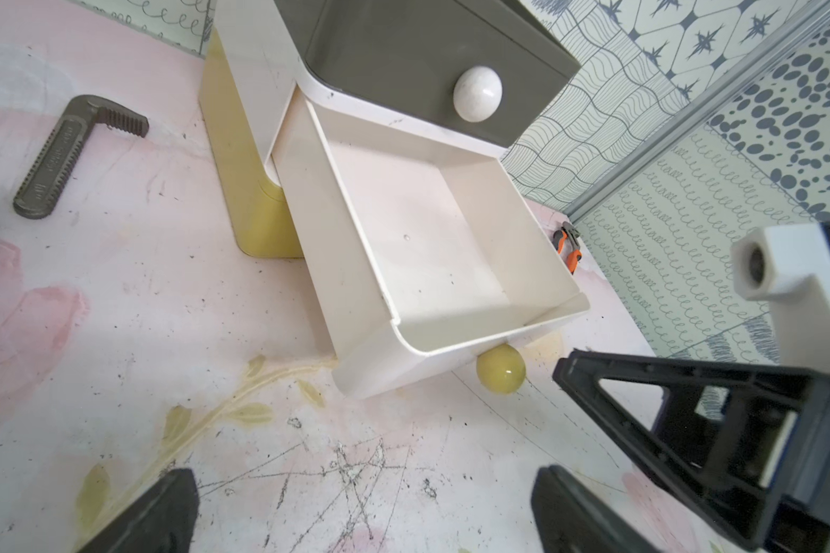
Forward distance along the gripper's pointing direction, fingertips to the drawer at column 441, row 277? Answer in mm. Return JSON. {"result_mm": 188}
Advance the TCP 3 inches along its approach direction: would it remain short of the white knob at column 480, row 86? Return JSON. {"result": true}
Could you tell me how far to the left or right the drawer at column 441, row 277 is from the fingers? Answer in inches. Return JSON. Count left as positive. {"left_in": -2}
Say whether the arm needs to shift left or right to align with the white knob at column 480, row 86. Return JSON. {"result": "right"}
